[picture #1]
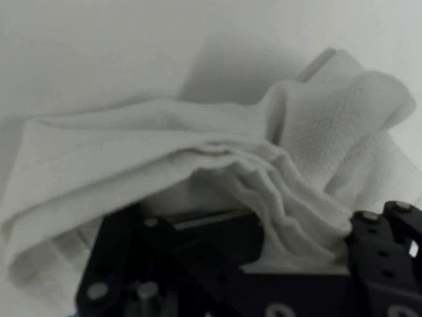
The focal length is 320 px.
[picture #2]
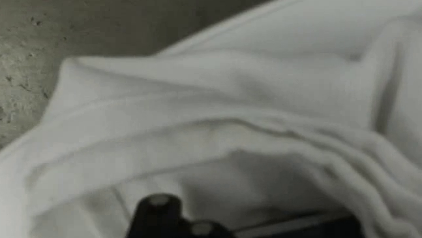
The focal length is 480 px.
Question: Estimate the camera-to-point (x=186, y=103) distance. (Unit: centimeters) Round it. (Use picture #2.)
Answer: 14 cm

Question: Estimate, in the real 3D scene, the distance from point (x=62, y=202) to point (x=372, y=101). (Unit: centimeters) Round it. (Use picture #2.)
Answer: 10 cm

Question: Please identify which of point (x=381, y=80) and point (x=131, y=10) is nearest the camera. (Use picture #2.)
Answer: Point (x=381, y=80)

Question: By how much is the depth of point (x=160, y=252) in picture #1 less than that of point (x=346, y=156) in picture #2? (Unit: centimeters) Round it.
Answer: 3 cm

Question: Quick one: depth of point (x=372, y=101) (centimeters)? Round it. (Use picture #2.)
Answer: 14 cm

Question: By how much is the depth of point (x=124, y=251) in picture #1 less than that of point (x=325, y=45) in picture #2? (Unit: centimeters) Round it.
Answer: 4 cm

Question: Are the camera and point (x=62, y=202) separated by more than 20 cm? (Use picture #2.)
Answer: No

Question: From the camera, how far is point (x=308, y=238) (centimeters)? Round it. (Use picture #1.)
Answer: 13 cm

